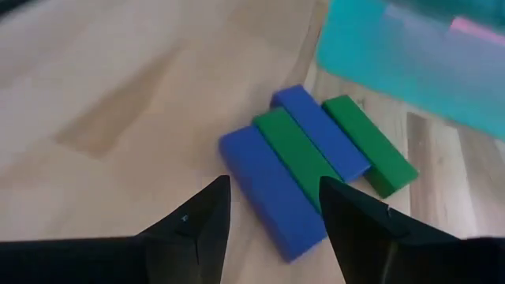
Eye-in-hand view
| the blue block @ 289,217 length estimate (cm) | 7.4 |
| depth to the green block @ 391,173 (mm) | 156 |
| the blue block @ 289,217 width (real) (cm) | 2.6 |
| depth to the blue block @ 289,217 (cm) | 13.0 |
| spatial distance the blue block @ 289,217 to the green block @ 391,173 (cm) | 7.4 |
